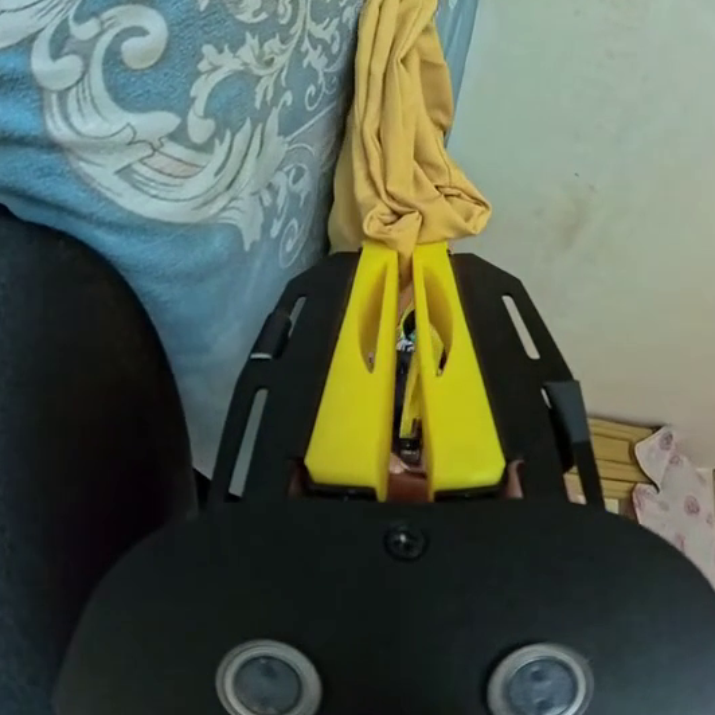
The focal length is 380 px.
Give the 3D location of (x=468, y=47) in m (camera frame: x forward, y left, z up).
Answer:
(1.099, -0.420, 1.193)

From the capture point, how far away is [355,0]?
281mm

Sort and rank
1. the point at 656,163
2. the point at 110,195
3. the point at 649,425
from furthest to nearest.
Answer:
1. the point at 649,425
2. the point at 656,163
3. the point at 110,195

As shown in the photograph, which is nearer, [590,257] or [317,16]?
[317,16]

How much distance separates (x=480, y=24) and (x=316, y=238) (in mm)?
1375

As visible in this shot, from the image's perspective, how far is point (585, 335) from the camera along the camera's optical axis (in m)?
2.328

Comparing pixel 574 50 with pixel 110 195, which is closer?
pixel 110 195

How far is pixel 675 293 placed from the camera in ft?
5.851

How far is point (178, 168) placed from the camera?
0.586ft

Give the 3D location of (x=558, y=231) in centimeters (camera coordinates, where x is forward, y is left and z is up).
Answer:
(174.4, -106.8, 62.8)

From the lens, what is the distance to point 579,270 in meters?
1.908

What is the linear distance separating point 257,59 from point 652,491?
3.862m

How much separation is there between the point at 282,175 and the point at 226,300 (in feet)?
0.427

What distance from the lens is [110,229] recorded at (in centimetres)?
17.4

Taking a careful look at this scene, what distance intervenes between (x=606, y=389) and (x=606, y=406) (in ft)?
1.030

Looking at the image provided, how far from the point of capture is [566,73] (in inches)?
42.52

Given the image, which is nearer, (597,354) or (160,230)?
(160,230)

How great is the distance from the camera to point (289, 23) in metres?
0.211

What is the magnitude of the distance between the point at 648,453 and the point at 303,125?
3800 mm

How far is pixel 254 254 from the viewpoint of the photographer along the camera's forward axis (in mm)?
309

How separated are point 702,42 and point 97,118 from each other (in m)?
1.903

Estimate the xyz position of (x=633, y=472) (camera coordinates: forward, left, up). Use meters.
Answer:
(2.752, -2.323, -1.156)

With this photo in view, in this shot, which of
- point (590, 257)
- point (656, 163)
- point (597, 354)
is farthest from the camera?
point (597, 354)
